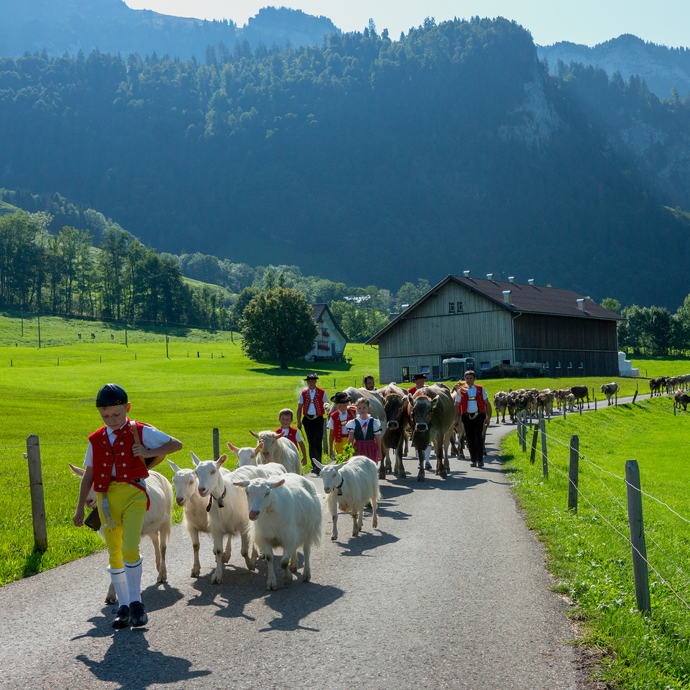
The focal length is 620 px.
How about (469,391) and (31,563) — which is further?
(469,391)

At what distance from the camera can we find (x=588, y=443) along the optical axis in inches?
1108

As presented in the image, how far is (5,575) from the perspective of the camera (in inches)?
325

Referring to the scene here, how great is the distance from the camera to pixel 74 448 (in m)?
24.2

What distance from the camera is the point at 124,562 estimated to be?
242 inches

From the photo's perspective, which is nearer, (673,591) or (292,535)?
(673,591)

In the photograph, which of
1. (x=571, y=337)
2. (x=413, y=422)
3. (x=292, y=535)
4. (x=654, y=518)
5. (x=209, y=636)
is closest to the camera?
(x=209, y=636)

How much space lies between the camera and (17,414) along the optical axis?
35.9m

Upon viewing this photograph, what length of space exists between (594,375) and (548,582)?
64.3 metres

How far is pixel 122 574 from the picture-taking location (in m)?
6.05

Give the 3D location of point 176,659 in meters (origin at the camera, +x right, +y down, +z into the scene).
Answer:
(-1.45, 2.72, 5.38)

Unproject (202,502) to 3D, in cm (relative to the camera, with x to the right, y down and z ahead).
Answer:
(-192, 213, 840)

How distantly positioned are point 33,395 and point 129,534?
46110 mm

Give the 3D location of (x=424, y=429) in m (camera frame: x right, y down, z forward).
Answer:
(1.96, 2.09, 15.39)

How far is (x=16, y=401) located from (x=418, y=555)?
40780 millimetres

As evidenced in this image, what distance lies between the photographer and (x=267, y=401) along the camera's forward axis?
4671 centimetres

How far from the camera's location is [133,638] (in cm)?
590

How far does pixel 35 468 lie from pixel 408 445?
14869mm

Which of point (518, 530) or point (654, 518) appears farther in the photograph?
point (654, 518)

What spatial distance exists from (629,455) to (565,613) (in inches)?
854

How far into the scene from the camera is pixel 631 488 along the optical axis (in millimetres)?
6295

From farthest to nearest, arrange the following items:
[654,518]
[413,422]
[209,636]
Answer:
[413,422] → [654,518] → [209,636]

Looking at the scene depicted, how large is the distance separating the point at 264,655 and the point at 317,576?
272cm
